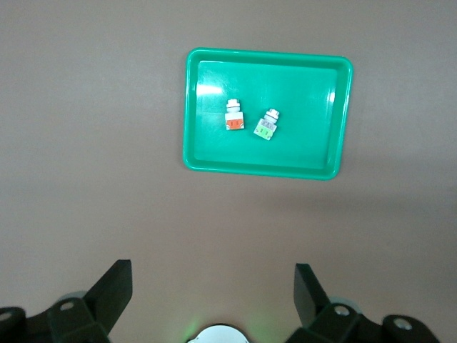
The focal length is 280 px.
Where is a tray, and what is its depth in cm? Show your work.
Position in the image: (307, 136)
Endpoints: (184, 109), (345, 119)
Size in the image = sqrt((345 - 184)^2 + (119 - 109)^2) = 161 px
Real size: about 33.6 cm
Depth = focal length * real size / size in the image = 280 * 33.6 / 161 = 58.4 cm
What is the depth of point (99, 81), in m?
0.60
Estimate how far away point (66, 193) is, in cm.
65.1
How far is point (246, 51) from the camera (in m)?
0.55
